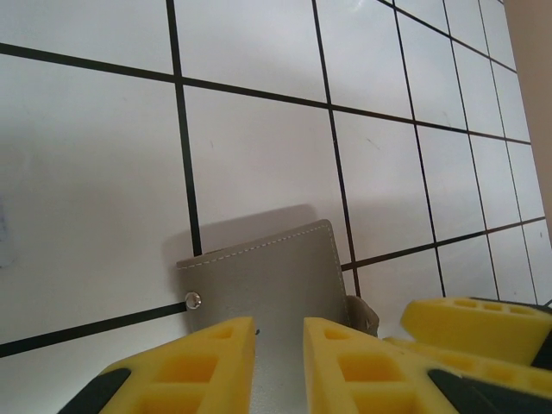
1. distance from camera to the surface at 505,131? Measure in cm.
40.1 centimeters
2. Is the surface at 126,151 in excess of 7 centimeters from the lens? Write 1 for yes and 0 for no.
1
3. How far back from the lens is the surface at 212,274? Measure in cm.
14.0 centimeters
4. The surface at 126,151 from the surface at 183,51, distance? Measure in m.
0.057 meters
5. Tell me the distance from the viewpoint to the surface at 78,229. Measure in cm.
12.2 centimeters
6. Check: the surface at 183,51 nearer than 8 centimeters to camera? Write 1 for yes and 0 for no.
0
